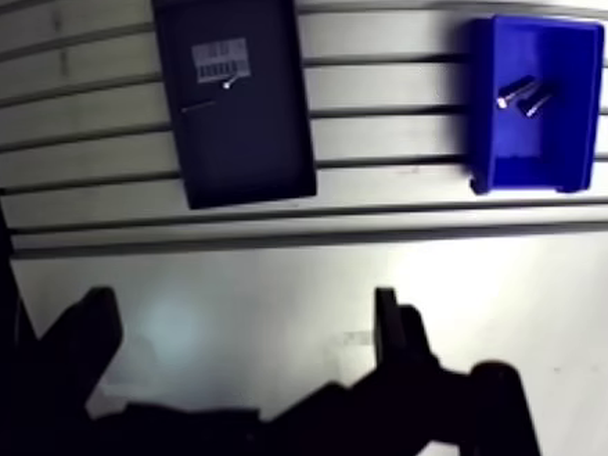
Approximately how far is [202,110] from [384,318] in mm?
390

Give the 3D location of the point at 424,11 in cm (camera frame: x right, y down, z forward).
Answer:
(10.7, -19.7, 44.6)

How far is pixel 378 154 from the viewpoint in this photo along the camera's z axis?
506 millimetres

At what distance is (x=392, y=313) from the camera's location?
0.145 meters

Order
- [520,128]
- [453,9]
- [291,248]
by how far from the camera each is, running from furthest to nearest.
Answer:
[291,248]
[520,128]
[453,9]

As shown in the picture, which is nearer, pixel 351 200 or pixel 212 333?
pixel 351 200

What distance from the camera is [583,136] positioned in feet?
1.392

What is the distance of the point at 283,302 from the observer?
0.566 m

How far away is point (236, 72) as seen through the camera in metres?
0.474

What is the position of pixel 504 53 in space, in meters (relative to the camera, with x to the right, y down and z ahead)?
(0.187, -0.166, 0.455)

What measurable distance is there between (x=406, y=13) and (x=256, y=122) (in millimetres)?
172

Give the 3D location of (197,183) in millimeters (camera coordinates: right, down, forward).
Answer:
(-106, -44, 519)

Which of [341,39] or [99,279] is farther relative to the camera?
[99,279]

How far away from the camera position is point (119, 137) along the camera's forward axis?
20.08 inches

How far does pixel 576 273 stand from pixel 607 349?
0.132m

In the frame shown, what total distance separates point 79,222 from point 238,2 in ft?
0.954

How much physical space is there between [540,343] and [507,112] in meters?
0.278

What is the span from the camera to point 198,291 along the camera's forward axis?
566mm

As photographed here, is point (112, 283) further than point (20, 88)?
Yes

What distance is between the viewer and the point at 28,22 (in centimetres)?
46.3

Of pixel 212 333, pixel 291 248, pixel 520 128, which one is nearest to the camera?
pixel 520 128

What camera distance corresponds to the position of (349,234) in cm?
54.1

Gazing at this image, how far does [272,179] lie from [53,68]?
0.257 meters
